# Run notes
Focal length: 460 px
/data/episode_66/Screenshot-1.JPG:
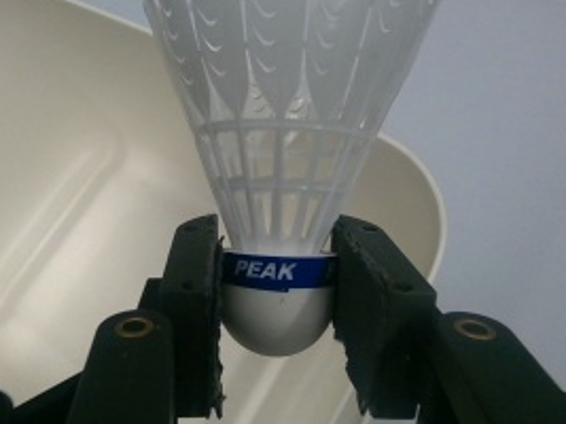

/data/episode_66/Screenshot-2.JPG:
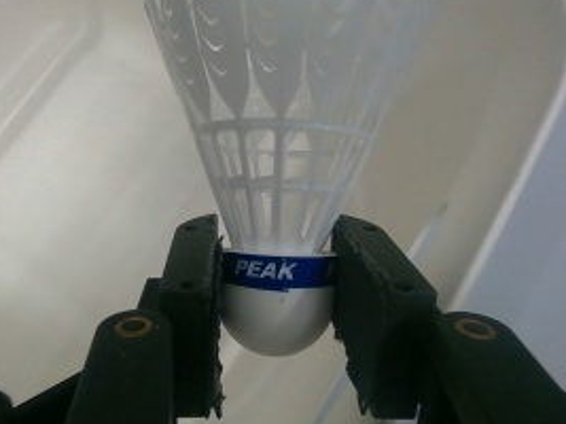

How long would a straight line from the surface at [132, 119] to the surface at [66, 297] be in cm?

10.8 cm.

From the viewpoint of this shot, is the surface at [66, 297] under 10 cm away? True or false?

False.

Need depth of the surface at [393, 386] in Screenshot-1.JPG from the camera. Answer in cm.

8.0 cm.

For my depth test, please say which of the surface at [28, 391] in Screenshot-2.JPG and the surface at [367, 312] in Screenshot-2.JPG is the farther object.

The surface at [28, 391] in Screenshot-2.JPG.

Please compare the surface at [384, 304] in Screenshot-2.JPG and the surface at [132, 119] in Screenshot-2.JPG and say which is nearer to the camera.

The surface at [384, 304] in Screenshot-2.JPG.

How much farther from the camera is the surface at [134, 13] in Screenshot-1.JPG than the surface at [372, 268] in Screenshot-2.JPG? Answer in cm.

32.2 cm.

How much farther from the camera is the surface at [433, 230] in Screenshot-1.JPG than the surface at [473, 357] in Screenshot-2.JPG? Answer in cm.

9.1 cm.

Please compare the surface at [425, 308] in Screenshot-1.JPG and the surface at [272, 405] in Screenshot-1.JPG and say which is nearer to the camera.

The surface at [425, 308] in Screenshot-1.JPG.

